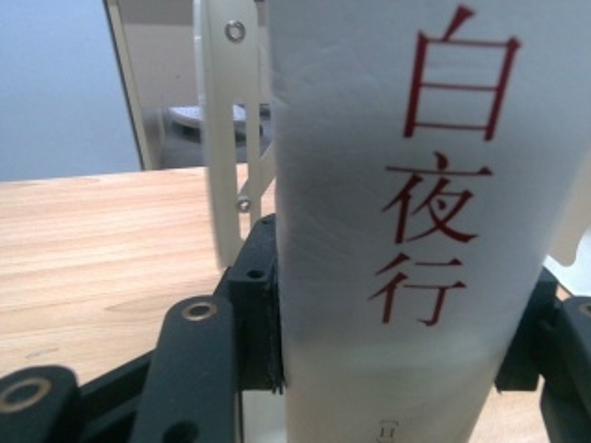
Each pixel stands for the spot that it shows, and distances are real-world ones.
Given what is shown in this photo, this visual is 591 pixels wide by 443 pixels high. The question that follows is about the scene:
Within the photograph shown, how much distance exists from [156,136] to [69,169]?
0.367m

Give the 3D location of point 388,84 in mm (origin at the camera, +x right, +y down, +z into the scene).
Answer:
(10, -15, 44)

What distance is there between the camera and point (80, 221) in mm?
323

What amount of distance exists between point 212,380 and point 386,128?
0.135 ft

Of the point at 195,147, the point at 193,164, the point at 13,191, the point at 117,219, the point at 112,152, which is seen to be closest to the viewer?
the point at 117,219

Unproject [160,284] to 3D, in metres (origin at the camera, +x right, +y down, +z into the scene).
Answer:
(-0.086, 0.040, 0.265)

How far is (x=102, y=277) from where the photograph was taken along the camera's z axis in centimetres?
27.0

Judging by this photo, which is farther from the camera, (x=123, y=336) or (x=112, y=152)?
(x=112, y=152)

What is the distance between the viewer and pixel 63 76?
1.216m

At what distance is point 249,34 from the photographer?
202mm

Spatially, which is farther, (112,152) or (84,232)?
(112,152)

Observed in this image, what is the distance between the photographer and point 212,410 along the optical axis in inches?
2.04

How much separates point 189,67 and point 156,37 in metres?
0.121

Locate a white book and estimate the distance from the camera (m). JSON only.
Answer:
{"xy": [419, 201], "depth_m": 0.050}

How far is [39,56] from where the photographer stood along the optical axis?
1.176 m

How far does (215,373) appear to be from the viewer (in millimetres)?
58

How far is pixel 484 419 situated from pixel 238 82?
0.208m

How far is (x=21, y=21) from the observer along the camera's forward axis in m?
1.125
